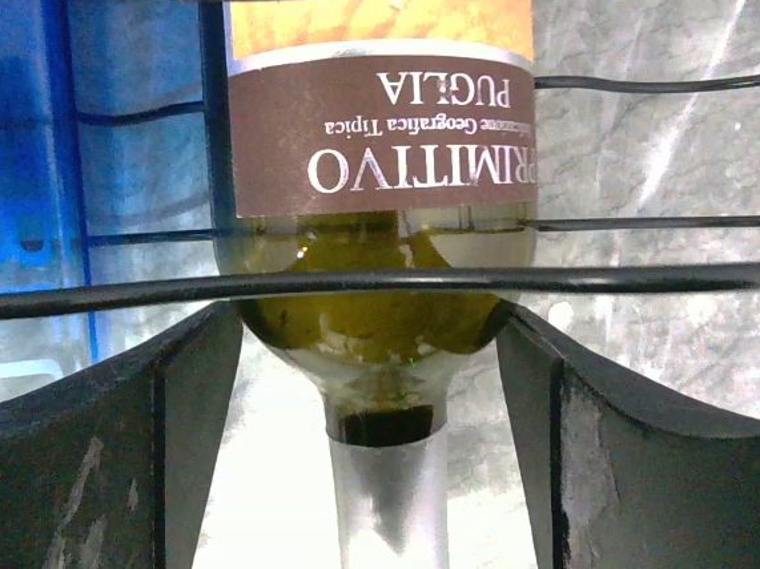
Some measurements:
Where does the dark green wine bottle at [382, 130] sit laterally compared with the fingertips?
It comes to 0.4 cm to the right.
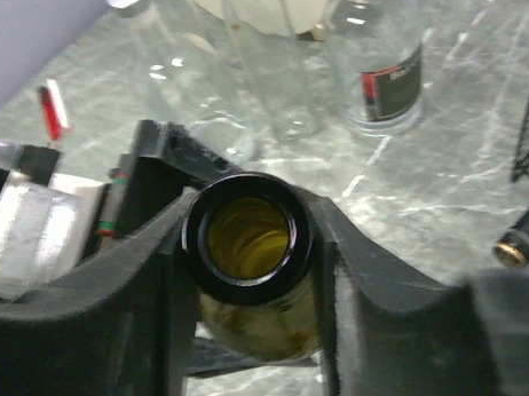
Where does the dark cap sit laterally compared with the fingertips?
It comes to 20.2 cm to the right.
